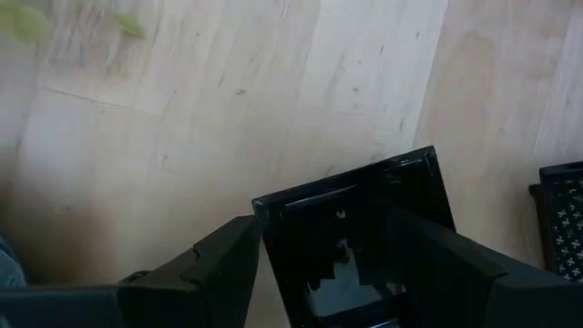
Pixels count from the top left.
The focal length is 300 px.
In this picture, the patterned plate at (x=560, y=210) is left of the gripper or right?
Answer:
Should be right.
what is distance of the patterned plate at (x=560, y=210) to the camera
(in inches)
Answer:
That's 4.0 inches.
